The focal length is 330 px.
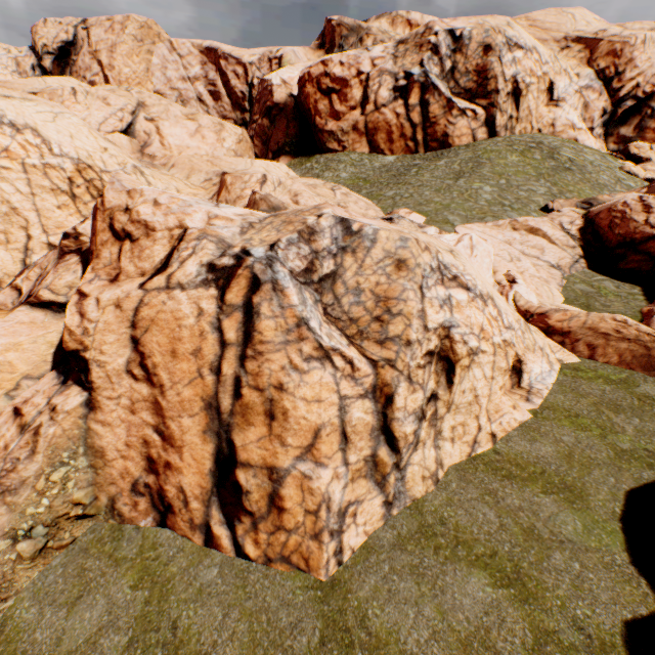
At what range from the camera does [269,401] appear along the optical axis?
27.3 feet

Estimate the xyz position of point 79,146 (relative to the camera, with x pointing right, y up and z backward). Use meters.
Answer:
(-15.50, 11.28, -20.45)

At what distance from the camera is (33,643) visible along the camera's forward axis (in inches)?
293

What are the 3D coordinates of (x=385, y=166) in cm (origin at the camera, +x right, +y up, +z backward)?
(717, 1998, -4059)

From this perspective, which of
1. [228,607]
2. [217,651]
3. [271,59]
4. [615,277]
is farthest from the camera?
[271,59]

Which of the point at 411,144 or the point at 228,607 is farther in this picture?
the point at 411,144

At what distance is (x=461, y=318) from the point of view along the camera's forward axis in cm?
961

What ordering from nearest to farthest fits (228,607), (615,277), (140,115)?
(228,607), (615,277), (140,115)

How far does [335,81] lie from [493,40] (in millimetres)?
19310

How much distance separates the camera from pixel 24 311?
12.0 metres

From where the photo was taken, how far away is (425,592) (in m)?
7.35

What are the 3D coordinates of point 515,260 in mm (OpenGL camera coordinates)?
(11514, 4110, -20078)

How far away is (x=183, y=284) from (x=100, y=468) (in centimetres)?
591

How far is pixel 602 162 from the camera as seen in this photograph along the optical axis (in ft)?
126

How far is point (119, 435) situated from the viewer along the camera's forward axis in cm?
938

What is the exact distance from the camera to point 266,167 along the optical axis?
30.9 metres

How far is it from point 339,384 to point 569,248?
21408 millimetres

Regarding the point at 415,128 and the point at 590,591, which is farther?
the point at 415,128

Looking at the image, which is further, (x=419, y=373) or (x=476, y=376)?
(x=476, y=376)

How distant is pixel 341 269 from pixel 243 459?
591 cm

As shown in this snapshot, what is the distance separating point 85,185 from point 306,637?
25227 millimetres

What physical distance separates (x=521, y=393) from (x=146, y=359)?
12792 millimetres

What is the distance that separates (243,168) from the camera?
89.6 ft
